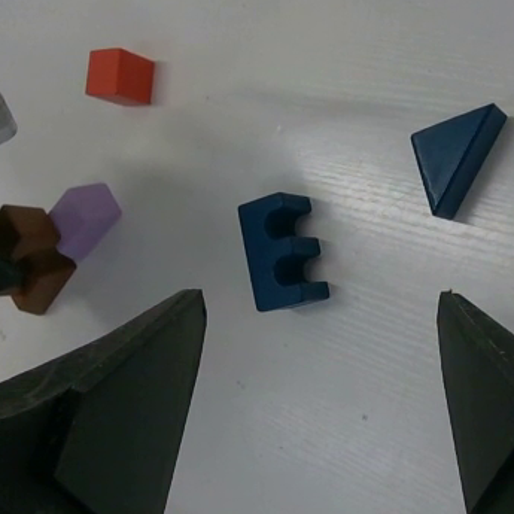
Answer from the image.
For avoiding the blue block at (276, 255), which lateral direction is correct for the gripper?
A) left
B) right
B) right
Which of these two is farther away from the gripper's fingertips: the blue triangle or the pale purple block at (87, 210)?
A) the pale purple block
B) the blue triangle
A) the pale purple block
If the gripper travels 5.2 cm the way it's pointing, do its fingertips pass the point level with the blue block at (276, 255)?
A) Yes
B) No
B) No
